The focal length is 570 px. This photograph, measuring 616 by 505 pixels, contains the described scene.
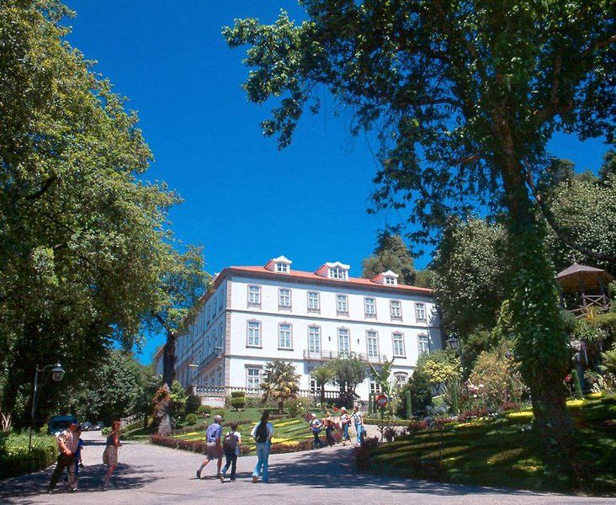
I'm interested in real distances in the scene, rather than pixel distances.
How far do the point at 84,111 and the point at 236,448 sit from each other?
366 inches

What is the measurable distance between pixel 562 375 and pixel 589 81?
7.81 metres

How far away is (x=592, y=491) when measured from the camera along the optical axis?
34.2 feet

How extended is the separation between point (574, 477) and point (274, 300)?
4082 centimetres

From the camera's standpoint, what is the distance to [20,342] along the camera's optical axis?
70.6 feet

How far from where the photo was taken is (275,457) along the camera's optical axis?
19734mm

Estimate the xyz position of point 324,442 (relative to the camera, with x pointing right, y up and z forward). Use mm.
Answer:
(639, -7390, 22359)

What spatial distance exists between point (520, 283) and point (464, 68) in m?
5.48

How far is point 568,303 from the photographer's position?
34781 millimetres

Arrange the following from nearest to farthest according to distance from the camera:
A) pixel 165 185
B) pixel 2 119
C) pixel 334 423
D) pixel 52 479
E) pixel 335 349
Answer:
pixel 2 119, pixel 52 479, pixel 334 423, pixel 165 185, pixel 335 349

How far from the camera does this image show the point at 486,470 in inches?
482

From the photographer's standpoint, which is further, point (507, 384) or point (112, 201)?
point (507, 384)

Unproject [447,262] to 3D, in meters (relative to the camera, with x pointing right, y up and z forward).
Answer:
(3.97, -0.28, 16.36)

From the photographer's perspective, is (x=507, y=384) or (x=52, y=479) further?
(x=507, y=384)

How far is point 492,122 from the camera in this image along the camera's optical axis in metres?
13.8

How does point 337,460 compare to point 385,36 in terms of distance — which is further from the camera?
point 337,460

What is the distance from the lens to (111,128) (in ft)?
52.3

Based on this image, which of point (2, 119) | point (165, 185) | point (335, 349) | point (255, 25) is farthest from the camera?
point (335, 349)

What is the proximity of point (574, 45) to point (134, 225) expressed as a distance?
11394mm

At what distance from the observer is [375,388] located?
2013 inches

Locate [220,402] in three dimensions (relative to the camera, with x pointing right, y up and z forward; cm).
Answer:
(-649, -1119, 4278)

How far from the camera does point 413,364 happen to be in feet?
176

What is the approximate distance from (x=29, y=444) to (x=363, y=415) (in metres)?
23.6
